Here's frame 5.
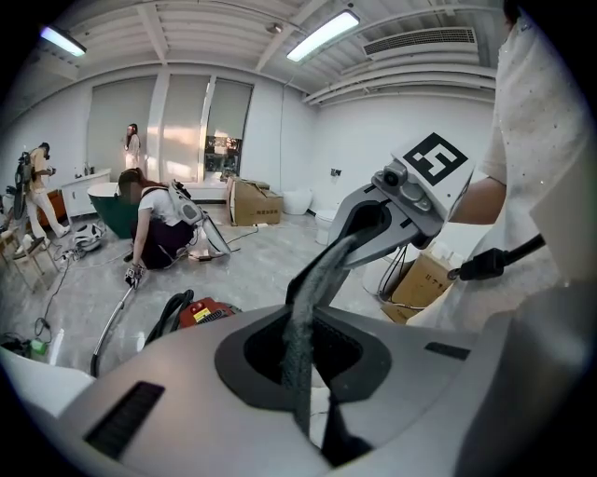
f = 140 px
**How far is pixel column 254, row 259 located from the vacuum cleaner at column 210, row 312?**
1.02 metres.

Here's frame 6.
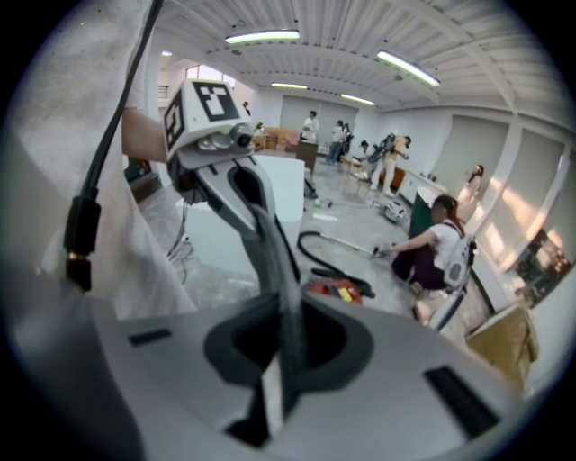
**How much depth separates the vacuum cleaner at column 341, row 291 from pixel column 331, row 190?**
2.04 metres.

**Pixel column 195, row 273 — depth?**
0.93 metres.

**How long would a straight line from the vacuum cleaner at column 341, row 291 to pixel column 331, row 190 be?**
2.35 metres.

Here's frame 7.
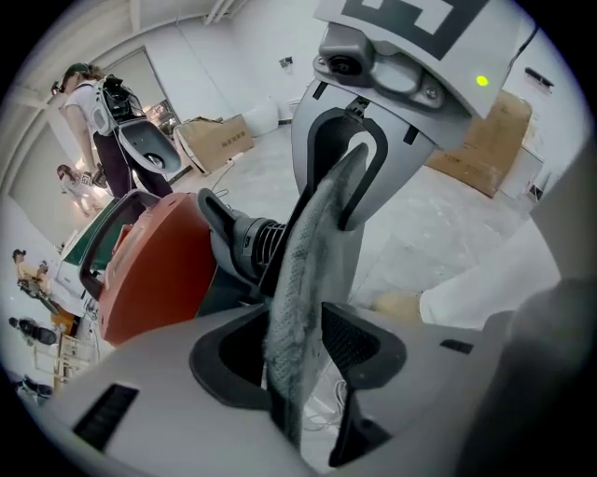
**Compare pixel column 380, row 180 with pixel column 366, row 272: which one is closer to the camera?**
Pixel column 380, row 180.

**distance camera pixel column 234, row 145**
1.52 metres.

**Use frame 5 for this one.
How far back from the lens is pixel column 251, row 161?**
2.76 metres.

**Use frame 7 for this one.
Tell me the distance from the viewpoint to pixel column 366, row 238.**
0.53 metres.

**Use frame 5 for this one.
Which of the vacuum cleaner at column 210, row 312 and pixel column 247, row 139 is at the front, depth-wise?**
The vacuum cleaner at column 210, row 312.

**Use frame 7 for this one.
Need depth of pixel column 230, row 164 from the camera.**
1.47 metres.

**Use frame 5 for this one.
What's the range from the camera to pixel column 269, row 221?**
2.30 metres.

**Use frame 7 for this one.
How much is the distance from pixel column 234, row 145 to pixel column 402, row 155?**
2.00 metres.

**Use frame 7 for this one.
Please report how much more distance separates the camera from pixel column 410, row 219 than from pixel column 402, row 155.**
0.46 metres.

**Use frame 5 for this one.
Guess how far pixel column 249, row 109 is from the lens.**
2.19 metres.

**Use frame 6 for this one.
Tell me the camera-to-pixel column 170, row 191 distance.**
1.95 metres.

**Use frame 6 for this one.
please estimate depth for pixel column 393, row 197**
2.85 metres.

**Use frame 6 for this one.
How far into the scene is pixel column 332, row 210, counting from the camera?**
1.97 metres.

